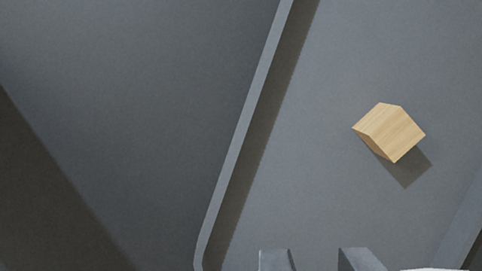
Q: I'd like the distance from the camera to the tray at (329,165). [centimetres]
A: Roughly 22.6 cm.
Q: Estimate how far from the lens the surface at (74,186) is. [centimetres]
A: Estimated at 22.8 cm.
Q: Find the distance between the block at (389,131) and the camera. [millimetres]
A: Approximately 193 mm.
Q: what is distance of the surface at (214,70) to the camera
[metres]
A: Its depth is about 0.214 m.
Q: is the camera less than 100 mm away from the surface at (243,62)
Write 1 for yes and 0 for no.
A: 0
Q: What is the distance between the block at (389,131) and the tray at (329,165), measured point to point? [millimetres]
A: Around 51 mm.
